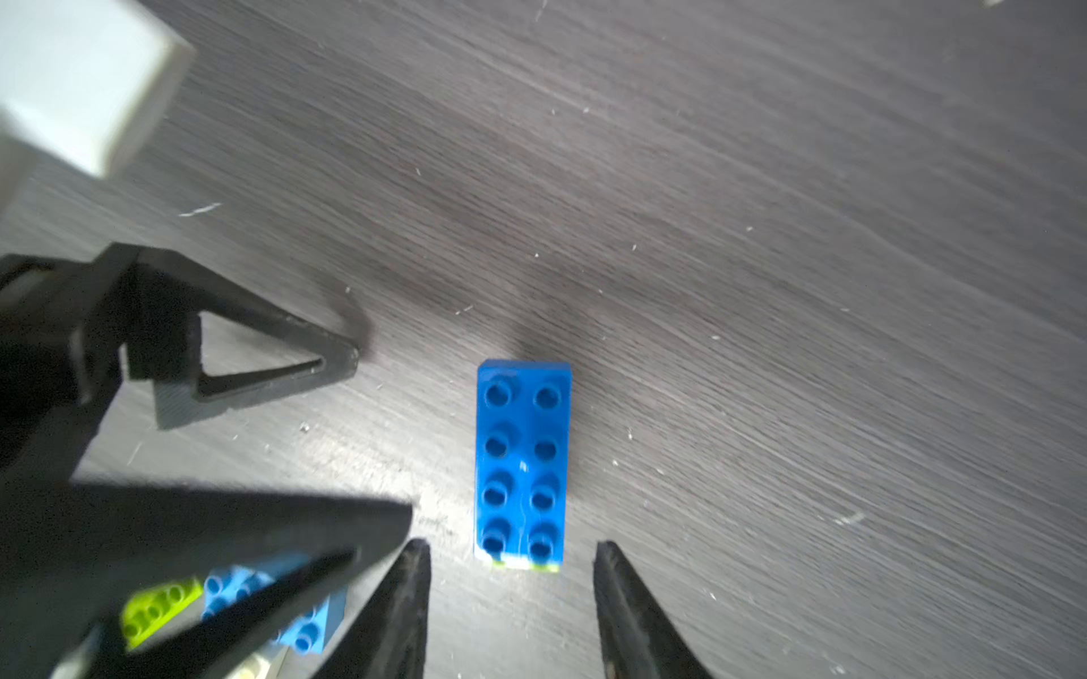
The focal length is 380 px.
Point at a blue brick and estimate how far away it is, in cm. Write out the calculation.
Pixel: (522, 390)
Opposite edges: (516, 567), (525, 361)
Apparent span = sqrt((525 - 516)^2 + (567 - 361)^2) = 206 px
Real span: about 6.6 cm
Distance = focal length * real span / apparent span = 380 * 6.6 / 206 = 12.2 cm
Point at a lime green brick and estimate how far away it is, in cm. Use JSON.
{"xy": [145, 614], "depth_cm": 19.3}
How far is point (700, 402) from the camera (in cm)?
17.7
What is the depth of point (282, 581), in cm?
9.4
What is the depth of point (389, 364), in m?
0.188
